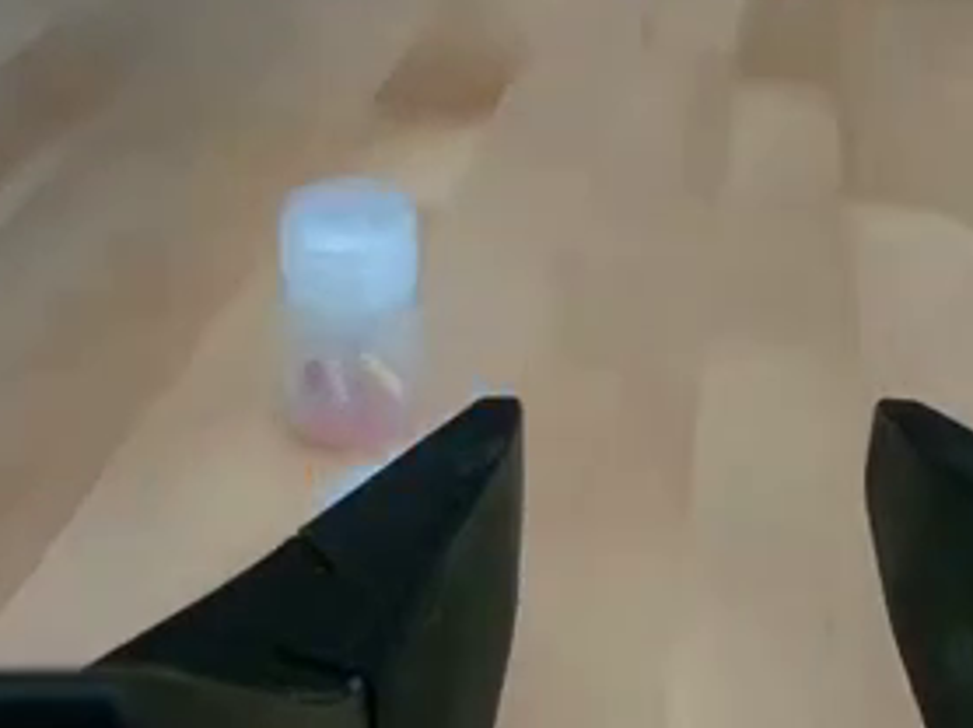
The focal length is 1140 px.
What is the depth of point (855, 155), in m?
0.467
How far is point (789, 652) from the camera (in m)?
0.255
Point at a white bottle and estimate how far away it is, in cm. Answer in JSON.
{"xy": [348, 218], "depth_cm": 26.5}
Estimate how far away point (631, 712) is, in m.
0.238
